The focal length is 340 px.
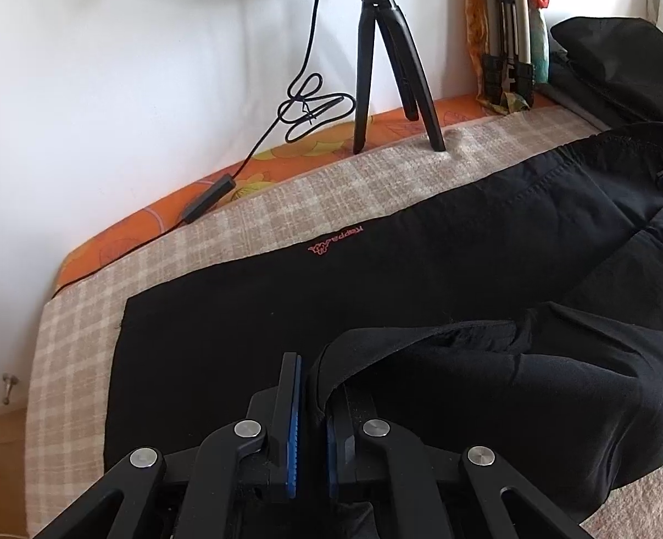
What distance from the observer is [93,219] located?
14.56 inches

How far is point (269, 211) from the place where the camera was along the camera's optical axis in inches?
12.16

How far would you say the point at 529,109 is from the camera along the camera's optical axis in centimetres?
34.0

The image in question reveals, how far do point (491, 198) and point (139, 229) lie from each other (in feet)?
1.259

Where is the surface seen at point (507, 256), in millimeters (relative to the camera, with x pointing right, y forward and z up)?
(128, 223, 10)

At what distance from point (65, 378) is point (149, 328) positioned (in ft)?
0.396

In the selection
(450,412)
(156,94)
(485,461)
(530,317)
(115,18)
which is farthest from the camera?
(156,94)

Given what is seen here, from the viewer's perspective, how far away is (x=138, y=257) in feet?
1.041

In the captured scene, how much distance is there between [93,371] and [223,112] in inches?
12.10

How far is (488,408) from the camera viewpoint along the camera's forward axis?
15.7cm

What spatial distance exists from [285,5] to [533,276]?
0.347 metres

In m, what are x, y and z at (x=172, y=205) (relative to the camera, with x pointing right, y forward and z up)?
(-0.193, 0.375, 0.079)

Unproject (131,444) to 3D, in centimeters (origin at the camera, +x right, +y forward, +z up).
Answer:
(-14.3, 18.8, -12.7)

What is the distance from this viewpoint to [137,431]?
194 mm

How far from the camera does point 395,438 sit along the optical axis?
0.074 metres

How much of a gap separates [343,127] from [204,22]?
0.213 meters

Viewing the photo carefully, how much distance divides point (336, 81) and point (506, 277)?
29.5 centimetres

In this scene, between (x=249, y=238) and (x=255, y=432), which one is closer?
(x=255, y=432)

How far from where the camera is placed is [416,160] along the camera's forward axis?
1.034 feet

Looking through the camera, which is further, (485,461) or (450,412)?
(450,412)

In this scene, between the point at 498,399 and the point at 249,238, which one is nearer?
the point at 498,399

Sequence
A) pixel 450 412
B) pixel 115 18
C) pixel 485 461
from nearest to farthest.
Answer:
pixel 485 461
pixel 450 412
pixel 115 18

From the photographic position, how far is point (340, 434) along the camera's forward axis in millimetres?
79
